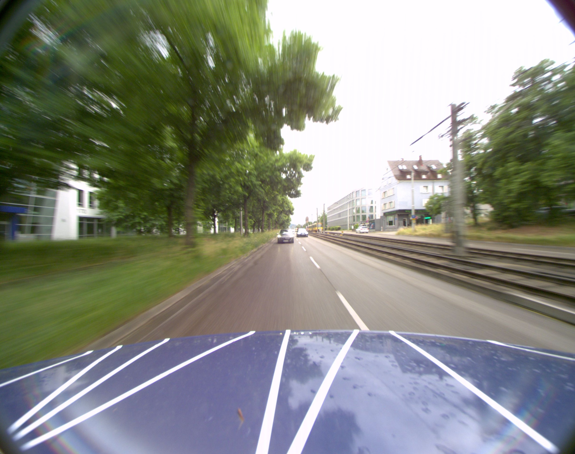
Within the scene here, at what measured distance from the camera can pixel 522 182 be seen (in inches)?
664

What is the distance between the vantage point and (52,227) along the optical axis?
2406cm

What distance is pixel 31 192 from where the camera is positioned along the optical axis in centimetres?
1061

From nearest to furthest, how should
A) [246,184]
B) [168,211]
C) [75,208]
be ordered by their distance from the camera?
[246,184]
[168,211]
[75,208]

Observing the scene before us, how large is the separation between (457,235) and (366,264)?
188 inches

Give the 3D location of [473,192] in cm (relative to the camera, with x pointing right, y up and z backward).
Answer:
(2101, 423, -2298)

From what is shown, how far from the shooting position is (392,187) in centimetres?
4805

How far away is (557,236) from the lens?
46.1ft

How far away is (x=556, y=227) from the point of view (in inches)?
635

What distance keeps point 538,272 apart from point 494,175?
75.1 feet

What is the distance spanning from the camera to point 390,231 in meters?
43.1

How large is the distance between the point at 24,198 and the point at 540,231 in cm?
3525

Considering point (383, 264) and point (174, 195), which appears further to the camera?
point (174, 195)

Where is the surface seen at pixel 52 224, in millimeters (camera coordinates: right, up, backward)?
(-28203, 574, -24058)

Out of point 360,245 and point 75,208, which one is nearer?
point 360,245

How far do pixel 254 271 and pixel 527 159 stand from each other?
25802 mm

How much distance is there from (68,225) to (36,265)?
24.6 meters

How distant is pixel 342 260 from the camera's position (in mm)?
9894

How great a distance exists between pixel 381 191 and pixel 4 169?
59.2m

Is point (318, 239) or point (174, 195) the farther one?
point (318, 239)

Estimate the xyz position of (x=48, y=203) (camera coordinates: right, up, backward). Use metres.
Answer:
(-28.62, 3.08, -24.08)

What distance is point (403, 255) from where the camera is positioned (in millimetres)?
11341

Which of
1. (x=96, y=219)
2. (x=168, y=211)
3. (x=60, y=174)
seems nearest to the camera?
(x=60, y=174)
